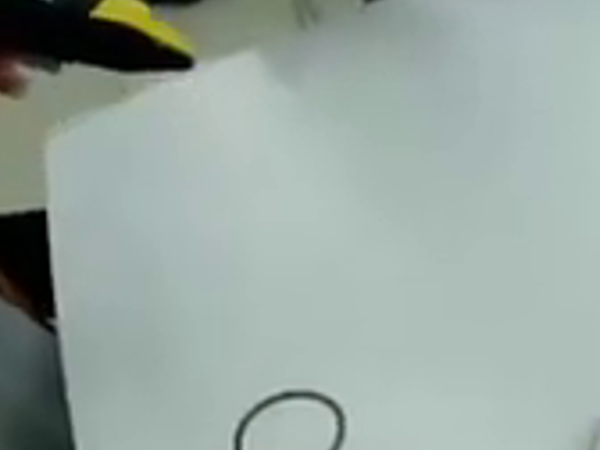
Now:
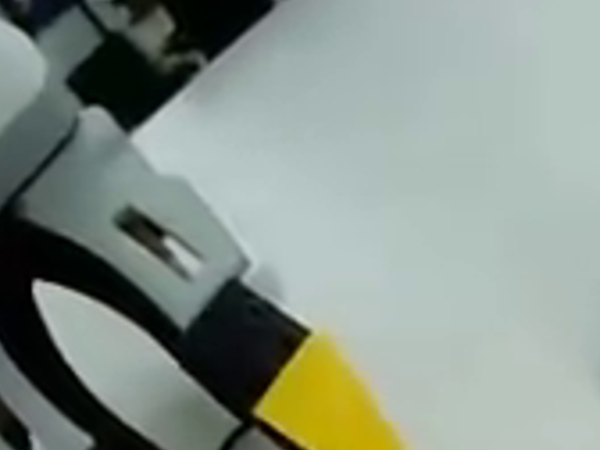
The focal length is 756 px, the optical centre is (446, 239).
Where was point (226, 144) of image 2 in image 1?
[297, 127]
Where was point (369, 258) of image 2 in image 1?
[413, 299]
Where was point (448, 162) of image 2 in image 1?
[498, 245]
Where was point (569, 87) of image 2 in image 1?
out of view
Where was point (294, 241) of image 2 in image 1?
[350, 252]
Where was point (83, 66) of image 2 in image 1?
out of view
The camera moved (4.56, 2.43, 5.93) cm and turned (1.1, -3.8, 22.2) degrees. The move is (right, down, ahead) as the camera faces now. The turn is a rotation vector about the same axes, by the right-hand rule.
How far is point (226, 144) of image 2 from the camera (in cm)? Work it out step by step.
Same point in image 1: (297, 127)
Lens distortion: too large to triangulate
Depth by eye ~ 42.3 cm
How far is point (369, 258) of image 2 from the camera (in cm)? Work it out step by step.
Same point in image 1: (413, 299)
Lens distortion: small
With the camera's turn undone = (413, 299) rotated by (-1.1, 3.8, -22.2) degrees = (490, 312)
Shift in x = 490 - 369 = 121 px
Pixels from centre = 490 - 446 = 44 px
Depth = (focal length * move right - pixels from centre * move ahead) / shift = (756 * 4.56 - 44 * 5.93) / 121 = (3447.36 - 260.92) / 121 = 3186.44 / 121 = 26.3 cm
